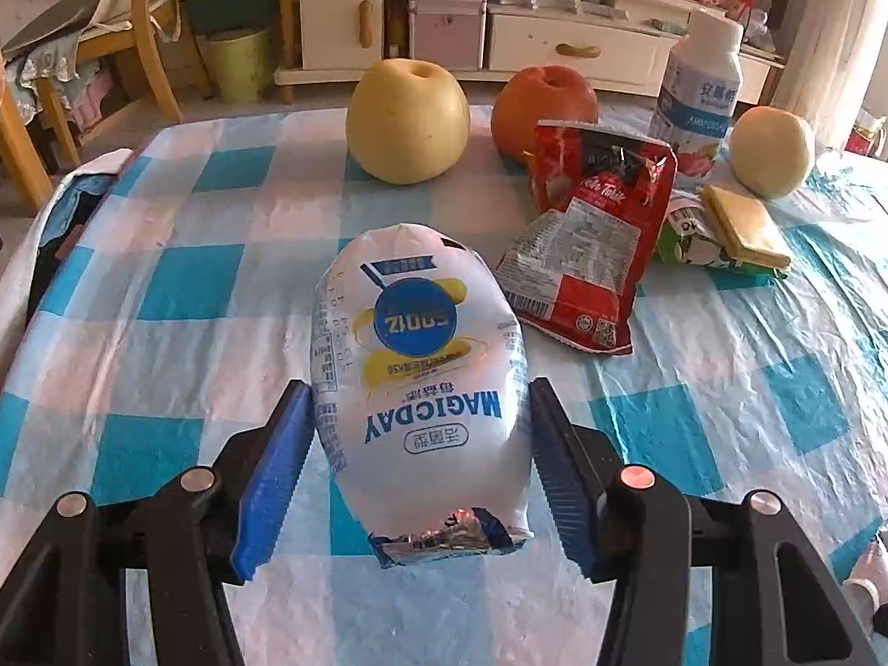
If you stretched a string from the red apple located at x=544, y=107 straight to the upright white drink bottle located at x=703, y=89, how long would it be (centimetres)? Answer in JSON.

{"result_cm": 11.4}

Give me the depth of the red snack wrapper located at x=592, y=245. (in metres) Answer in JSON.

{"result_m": 0.209}

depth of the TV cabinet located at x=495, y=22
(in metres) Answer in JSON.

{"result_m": 1.154}

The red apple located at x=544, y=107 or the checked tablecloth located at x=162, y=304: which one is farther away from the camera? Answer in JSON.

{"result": "red apple"}

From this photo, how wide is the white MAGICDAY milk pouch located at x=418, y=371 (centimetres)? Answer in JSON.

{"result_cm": 5.4}

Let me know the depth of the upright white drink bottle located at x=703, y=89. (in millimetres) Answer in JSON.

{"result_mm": 244}

